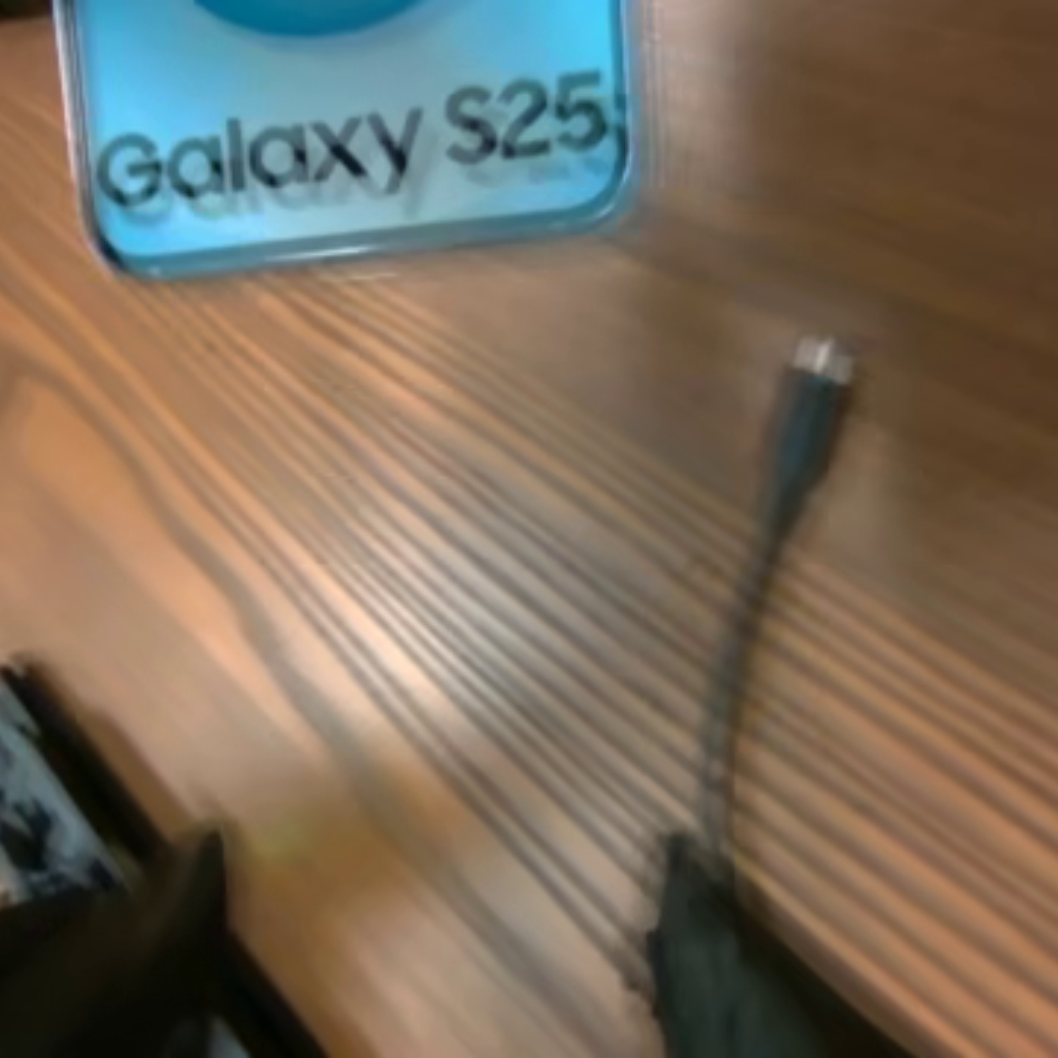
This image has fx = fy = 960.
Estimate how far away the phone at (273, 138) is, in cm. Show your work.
Physical size ≈ 6.8 cm
Endpoints: (72, 138), (633, 138)
Size in the image = 633 - 72 = 561 px
Depth = focal length * physical size / size in the image = 960 * 6.8 / 561 = 11.6 cm
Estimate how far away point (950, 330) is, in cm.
19.0
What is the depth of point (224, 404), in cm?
34.1
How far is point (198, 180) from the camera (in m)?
0.11
